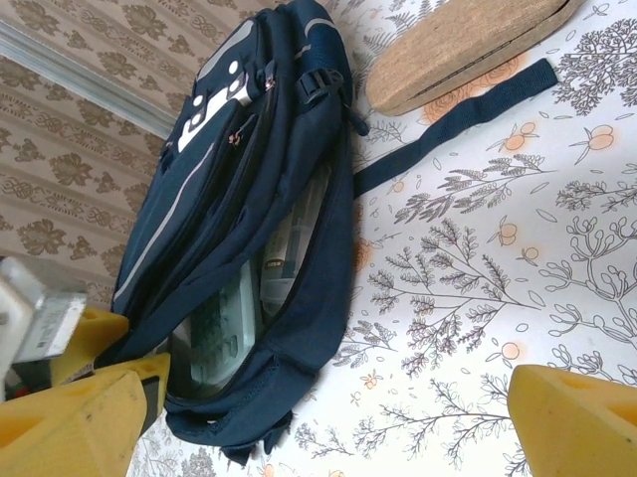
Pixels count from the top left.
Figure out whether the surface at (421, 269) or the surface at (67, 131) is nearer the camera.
The closer one is the surface at (421, 269).
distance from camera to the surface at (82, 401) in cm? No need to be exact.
The depth is 7 cm.
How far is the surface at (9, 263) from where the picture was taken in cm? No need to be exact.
Around 19 cm.
